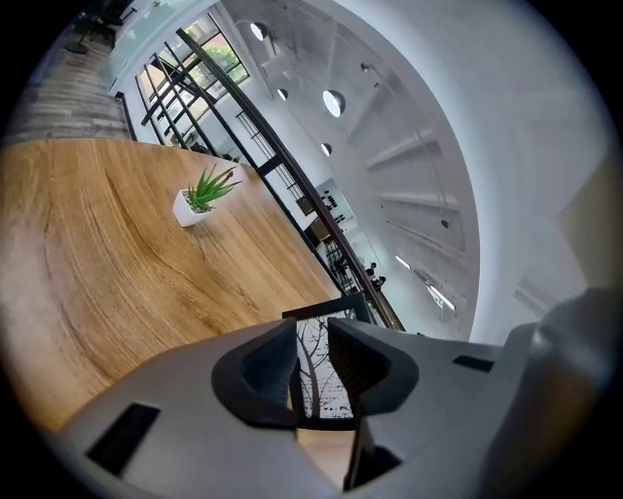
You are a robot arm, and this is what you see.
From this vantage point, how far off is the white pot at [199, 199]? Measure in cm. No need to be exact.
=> I'd say 19 cm.
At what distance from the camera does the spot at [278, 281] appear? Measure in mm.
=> About 403 mm.
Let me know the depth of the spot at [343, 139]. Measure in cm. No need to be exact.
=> Its depth is about 446 cm.
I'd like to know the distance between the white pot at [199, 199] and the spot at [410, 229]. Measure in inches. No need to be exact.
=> Approximately 220 in.
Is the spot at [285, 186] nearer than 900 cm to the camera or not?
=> Yes.
